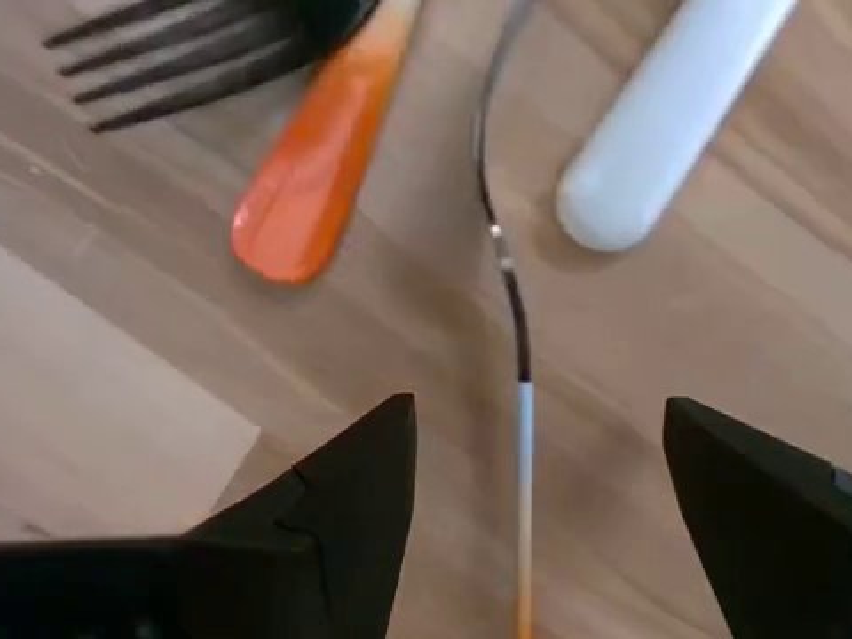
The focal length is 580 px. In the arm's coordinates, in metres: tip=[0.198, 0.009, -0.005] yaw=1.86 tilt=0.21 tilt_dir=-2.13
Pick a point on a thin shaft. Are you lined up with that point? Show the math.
Thin shaft: at (504, 249)
Where the gripper would land: (558, 398)
Offset right in the picture ≈ -0.011 m
Offset up in the picture ≈ 0.030 m
Picture right, in the arm's axes = (cos(yaw), sin(yaw)) = (cos(1.86), sin(1.86)) = (-0.285, 0.958)
Picture up, in the arm's axes = (-sin(yaw), cos(yaw)) = (-0.958, -0.285)
Move = offset right × picture right + offset up × picture up = -0.011 × (-0.285, 0.958) + 0.030 × (-0.958, -0.285) = (-0.026, -0.019) m
New position = tip + move = (0.198, 0.009) + (-0.026, -0.019) = (0.172, -0.010) m
Distance to move = √((-0.026)² + (-0.019)²) = 0.032 m
Lined up (within 0.02 m)? 0.032 ≥ 0.02, so no
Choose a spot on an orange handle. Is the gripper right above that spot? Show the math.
Orange handle: at (316, 169)
Where the gripper would land: (558, 398)
Offset right in the picture ≈ -0.048 m
Offset up in the picture ≈ 0.047 m
Picture right, in the arm's axes = (cos(yaw), sin(yaw)) = (cos(1.86), sin(1.86)) = (-0.285, 0.958)
Picture up, in the arm's axes = (-sin(yaw), cos(yaw)) = (-0.958, -0.285)
Move = offset right × picture right + offset up × picture up = -0.048 × (-0.285, 0.958) + 0.047 × (-0.958, -0.285) = (-0.031, -0.059) m
New position = tip + move = (0.198, 0.009) + (-0.031, -0.059) = (0.167, -0.050) m
Distance to move = √((-0.031)² + (-0.059)²) = 0.067 m
Lined up (within 0.02 m)? 0.067 ≥ 0.02, so no
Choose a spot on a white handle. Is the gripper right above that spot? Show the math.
White handle: at (668, 123)
Where the gripper would land: (558, 398)
Offset right in the picture ≈ 0.019 m
Offset up in the picture ≈ 0.054 m
Picture right, in the arm's axes = (cos(yaw), sin(yaw)) = (cos(1.86), sin(1.86)) = (-0.285, 0.958)
Picture up, in the arm's axes = (-sin(yaw), cos(yaw)) = (-0.958, -0.285)
Move = offset right × picture right + offset up × picture up = 0.019 × (-0.285, 0.958) + 0.054 × (-0.958, -0.285) = (-0.057, 0.003) m
New position = tip + move = (0.198, 0.009) + (-0.057, 0.003) = (0.141, 0.012) m
Distance to move = √((-0.057)² + 0.003²) = 0.057 m
Lined up (within 0.02 m)? 0.057 ≥ 0.02, so no
